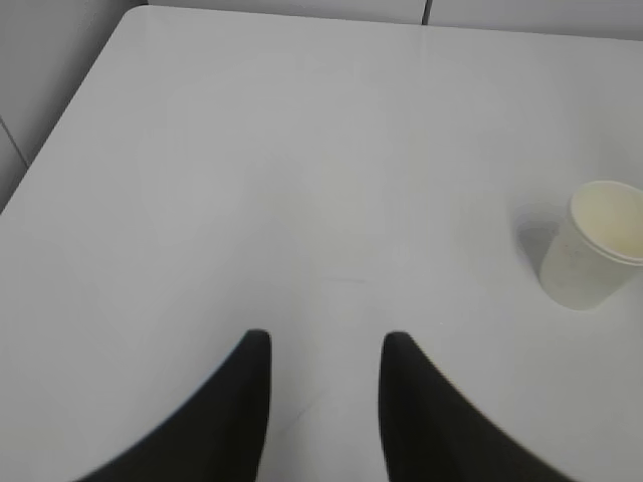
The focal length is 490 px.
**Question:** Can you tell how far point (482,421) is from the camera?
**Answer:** 8.2 centimeters

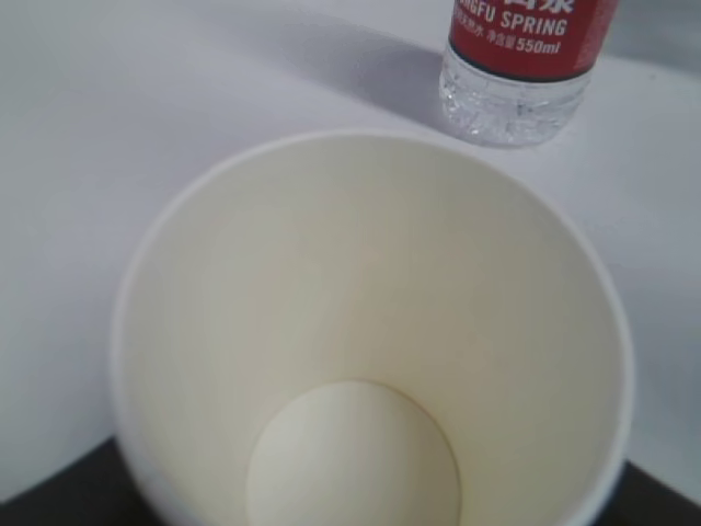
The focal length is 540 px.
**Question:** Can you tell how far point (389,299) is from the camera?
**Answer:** 13.2 centimeters

